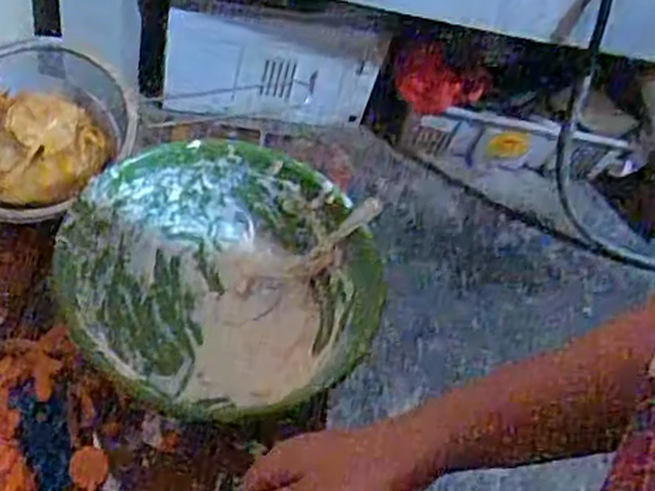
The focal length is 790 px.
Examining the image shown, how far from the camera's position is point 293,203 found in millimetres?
678

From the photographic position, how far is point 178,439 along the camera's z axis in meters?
0.592

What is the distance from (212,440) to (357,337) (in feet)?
0.440

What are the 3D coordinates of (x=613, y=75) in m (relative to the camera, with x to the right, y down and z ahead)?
(0.542, -0.329, 1.676)

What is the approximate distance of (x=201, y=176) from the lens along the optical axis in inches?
26.34

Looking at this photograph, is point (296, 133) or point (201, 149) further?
point (296, 133)

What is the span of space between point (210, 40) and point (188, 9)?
110mm

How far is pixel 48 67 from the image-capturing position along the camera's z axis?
0.674 meters

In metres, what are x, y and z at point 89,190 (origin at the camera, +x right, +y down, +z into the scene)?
(-0.190, -0.045, 0.616)

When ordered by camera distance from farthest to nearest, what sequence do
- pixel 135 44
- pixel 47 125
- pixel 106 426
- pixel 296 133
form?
1. pixel 296 133
2. pixel 135 44
3. pixel 47 125
4. pixel 106 426

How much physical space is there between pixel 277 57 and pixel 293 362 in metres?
1.245

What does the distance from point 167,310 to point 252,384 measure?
100 mm

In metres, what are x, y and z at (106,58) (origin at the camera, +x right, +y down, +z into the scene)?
(-0.494, -0.419, 1.732)

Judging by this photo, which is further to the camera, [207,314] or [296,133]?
[296,133]

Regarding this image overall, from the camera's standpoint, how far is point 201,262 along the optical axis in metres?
0.692

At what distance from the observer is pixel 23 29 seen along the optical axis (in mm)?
1582

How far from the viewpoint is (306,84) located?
1.833 metres

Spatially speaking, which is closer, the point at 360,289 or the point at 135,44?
the point at 360,289

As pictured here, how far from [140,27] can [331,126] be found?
51.6cm

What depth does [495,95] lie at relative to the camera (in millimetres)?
1836

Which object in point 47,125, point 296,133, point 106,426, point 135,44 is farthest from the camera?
point 296,133

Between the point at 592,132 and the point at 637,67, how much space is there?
16.3 cm

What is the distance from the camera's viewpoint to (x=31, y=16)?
1.557 metres
